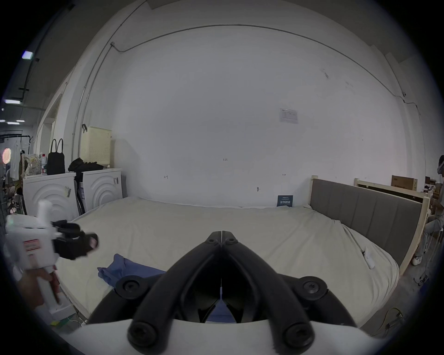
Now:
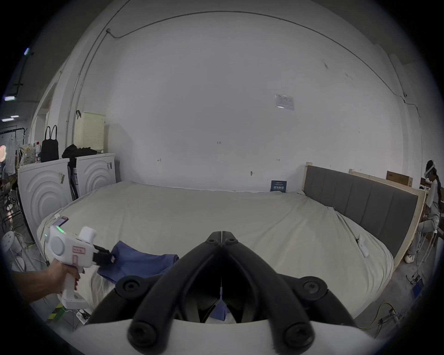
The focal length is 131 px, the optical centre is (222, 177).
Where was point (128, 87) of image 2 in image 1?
[134, 103]
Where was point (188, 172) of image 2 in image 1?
[195, 189]
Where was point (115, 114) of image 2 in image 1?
[121, 130]
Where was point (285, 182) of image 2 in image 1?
[291, 196]
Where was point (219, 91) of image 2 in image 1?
[224, 108]
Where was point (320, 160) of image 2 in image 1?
[325, 172]
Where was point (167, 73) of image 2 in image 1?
[172, 89]
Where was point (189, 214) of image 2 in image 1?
[197, 233]
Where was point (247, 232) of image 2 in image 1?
[256, 250]
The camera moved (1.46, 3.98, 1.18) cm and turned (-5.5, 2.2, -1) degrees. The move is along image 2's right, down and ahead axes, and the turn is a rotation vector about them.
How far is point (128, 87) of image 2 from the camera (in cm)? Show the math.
In image 1: (134, 103)
Lens distortion: too large to triangulate
Depth ≈ 116.6 cm
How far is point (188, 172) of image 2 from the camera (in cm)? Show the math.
In image 1: (195, 189)
Lens distortion: small
Without the rotation = (195, 189) rotated by (5.5, -2.2, 1) degrees = (190, 176)
Parallax in y = 176 − 172 = 4 px, too small to triangulate
Depth ≈ 133.2 cm
